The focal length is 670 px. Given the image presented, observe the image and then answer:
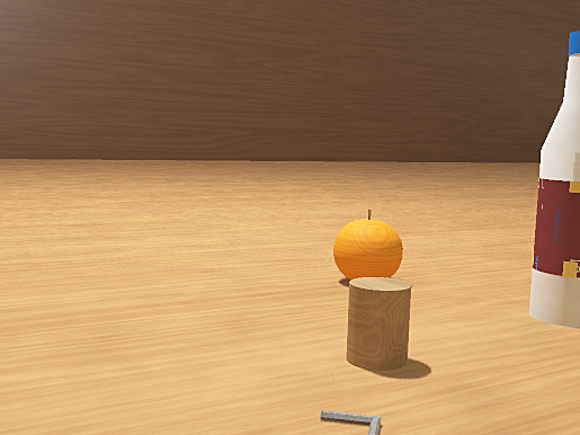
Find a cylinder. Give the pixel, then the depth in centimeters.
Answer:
[378, 322], 41.3 centimeters

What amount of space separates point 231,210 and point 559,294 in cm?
80.6

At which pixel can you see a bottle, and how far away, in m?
[578, 195], 0.514 m

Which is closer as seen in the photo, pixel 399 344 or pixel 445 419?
pixel 445 419

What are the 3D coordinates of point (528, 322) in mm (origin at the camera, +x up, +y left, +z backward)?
(-85, -192, -535)

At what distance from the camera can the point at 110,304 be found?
21.95 inches

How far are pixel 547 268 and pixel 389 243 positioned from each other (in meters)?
0.15

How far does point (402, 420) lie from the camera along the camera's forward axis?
1.127 feet

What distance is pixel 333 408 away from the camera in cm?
35.7

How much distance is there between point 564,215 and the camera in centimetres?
52.1

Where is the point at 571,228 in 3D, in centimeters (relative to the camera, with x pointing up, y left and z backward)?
(-0.8, -22.0, -51.9)

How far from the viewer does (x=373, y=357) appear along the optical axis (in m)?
0.42

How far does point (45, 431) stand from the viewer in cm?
32.3

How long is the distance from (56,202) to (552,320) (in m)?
1.03

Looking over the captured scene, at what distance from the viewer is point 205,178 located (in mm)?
2097

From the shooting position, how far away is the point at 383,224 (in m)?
0.65

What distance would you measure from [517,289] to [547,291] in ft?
0.41
